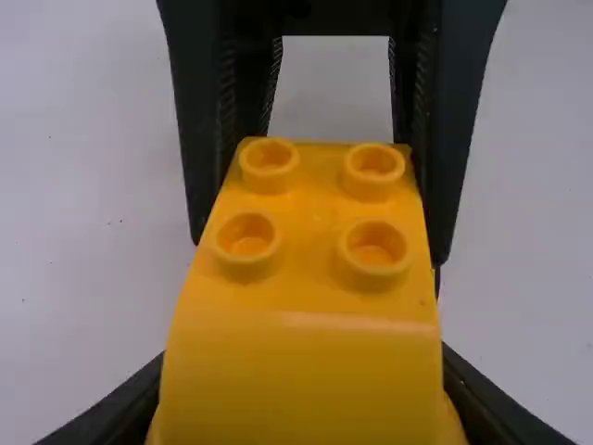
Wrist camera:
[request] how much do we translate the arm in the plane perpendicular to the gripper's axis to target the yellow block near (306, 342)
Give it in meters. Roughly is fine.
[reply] 0.00 m left / 0.04 m up
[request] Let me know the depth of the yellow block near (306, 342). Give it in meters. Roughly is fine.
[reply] About 0.05 m
